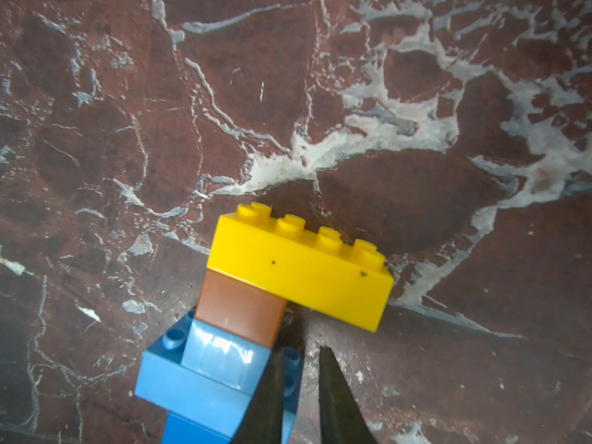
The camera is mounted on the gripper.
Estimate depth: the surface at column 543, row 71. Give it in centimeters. 9.7 centimeters
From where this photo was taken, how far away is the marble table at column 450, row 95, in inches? 4.0 inches
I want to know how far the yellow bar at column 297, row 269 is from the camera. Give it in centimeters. 8.8 centimeters
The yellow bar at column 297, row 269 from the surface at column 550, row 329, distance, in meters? 0.116 meters
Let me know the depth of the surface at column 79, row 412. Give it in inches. 5.8 inches
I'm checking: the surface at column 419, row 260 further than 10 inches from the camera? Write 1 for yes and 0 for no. 0
